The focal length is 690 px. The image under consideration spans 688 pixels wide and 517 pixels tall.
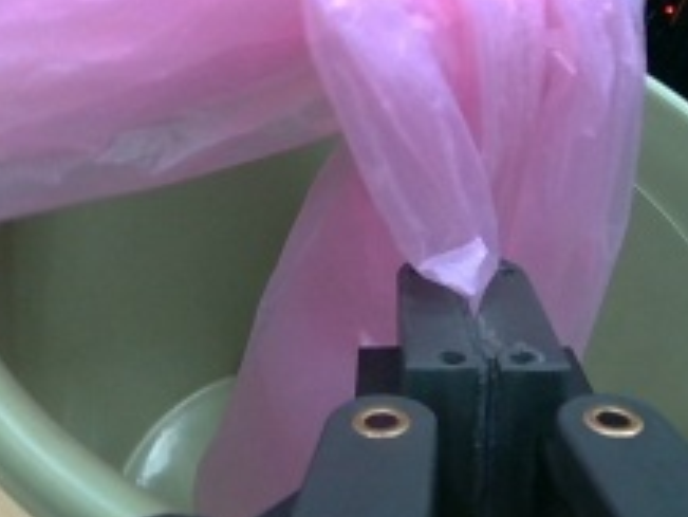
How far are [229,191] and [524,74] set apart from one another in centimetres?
15.5

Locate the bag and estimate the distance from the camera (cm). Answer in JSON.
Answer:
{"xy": [207, 71], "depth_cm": 11.3}

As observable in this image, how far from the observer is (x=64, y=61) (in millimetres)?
107

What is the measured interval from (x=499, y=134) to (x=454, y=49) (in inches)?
0.61

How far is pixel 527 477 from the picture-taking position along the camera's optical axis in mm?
78

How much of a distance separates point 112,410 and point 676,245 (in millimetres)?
199

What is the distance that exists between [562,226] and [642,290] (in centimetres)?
11.8

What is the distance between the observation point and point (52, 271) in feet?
0.67

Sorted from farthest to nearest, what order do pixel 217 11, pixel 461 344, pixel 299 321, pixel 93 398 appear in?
pixel 93 398 → pixel 299 321 → pixel 217 11 → pixel 461 344

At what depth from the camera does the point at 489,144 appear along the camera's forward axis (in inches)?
4.09

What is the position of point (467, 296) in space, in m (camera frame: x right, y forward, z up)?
(0.017, 0.093, -0.005)

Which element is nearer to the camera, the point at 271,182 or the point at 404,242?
the point at 404,242

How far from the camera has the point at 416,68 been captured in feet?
0.30

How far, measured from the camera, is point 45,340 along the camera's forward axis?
207 millimetres

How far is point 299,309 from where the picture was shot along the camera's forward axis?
156 mm

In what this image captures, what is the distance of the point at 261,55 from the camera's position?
112 millimetres

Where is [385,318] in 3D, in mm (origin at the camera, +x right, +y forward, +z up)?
(8, 127, -11)

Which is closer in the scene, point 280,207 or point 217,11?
point 217,11
